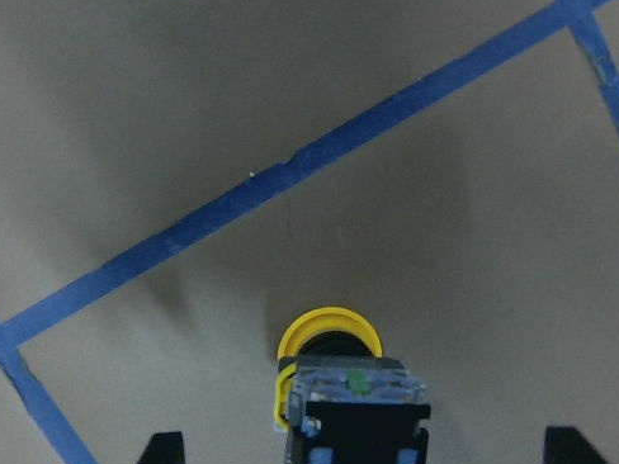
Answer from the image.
(1) How far does the camera sit from the surface at <192, 148>? Round it.
Solution: About 21 cm from the camera.
(2) How far does the camera sit from the surface at <571, 257>? Round it.
Solution: About 23 cm from the camera.
(3) How far does the camera sit from the surface at <523, 293>? Round it.
Solution: About 23 cm from the camera.
(4) How far does the camera sit from the surface at <606, 429>? Round it.
Solution: About 24 cm from the camera.
(5) How far does the camera sit from the surface at <283, 46>? Round it.
Solution: About 21 cm from the camera.
(6) How far does the camera sit from the surface at <311, 221>? Round it.
Solution: About 22 cm from the camera.
(7) How far apart are the surface at <523, 293> and the surface at <571, 257> in real space, point to point? Round it.
Solution: It's about 2 cm.
(8) Can you tell how far the surface at <287, 183> is from the camera? Round it.
Solution: Approximately 22 cm.
